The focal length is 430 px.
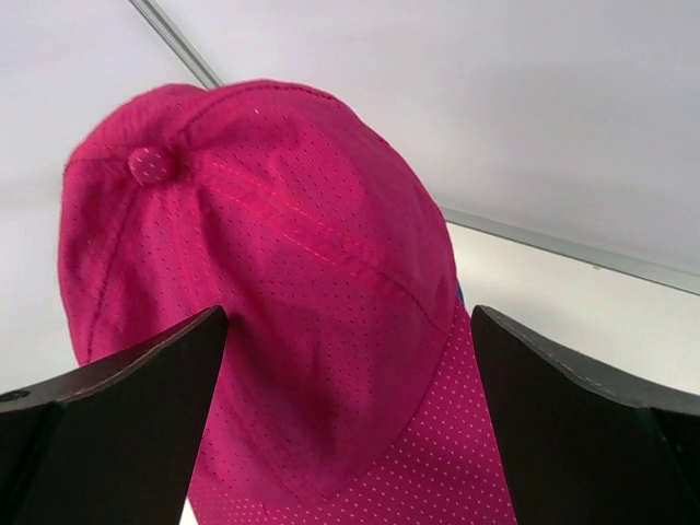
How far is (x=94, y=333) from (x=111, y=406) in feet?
0.288

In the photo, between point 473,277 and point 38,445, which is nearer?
point 38,445

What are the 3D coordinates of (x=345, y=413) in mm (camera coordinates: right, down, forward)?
(-2, 55, 160)

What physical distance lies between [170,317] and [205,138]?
67mm

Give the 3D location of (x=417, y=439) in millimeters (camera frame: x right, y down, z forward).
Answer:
(27, 70, 175)

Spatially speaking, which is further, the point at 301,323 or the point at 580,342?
the point at 580,342

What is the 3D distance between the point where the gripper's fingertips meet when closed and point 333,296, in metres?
0.009

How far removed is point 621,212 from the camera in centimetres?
48.2

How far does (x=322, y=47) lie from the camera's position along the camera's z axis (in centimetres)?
57.0

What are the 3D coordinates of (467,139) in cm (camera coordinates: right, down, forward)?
(14.8, -16.4, 54.2)

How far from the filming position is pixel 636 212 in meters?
0.468

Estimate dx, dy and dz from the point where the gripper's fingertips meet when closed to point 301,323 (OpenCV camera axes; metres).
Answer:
(-0.017, 0.002, 0.006)

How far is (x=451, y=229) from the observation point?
0.689 meters

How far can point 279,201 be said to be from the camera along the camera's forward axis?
0.491 ft

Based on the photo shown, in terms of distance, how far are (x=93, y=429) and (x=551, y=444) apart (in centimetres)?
9.1

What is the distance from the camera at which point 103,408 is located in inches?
3.07

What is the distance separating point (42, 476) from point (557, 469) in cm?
9.4

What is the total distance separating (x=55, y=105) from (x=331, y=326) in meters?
0.821

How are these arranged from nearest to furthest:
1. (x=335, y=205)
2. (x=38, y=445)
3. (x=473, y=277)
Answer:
(x=38, y=445) < (x=335, y=205) < (x=473, y=277)

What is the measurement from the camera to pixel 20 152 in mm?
717

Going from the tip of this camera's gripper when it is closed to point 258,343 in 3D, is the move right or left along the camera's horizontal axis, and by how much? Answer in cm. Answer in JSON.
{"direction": "left", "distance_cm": 3.3}

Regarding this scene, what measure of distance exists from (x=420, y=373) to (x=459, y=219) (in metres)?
0.555

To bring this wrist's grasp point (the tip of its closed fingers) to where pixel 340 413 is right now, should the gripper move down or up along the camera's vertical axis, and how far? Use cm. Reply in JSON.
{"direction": "down", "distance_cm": 3.7}

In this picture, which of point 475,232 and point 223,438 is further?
point 475,232

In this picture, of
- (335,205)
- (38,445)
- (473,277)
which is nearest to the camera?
(38,445)

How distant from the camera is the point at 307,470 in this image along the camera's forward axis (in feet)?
0.538

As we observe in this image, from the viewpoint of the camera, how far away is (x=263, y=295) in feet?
0.503
